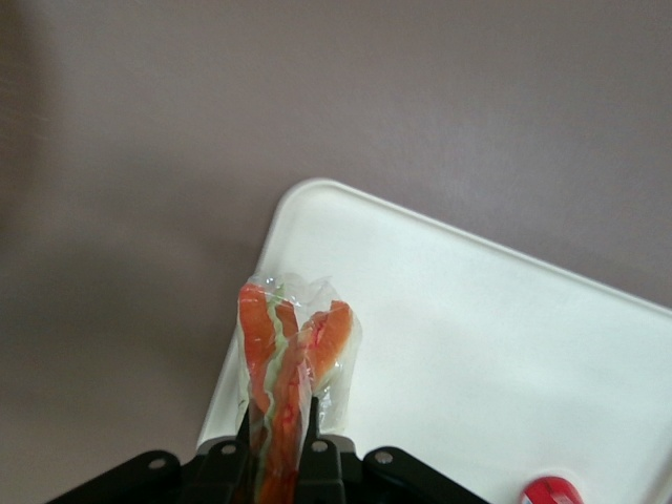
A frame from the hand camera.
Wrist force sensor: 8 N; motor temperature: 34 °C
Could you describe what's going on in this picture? A black gripper at the bottom edge is by a clear plastic package with orange-red and pale green contents. Behind it is a white tray on a plain greyish-brown surface. A small part of something red and round shows near the bottom right.
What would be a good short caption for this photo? Gripper with a plastic-wrapped item by a white tray
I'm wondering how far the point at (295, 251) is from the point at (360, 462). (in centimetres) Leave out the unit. 21
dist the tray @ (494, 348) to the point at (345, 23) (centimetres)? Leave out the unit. 27
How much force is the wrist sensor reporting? The wrist sensor is reporting 8 N.
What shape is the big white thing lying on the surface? It looks like a rectangle with rounded corners.
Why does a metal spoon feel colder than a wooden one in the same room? Metal conducts heat away from your hand faster than wood does.
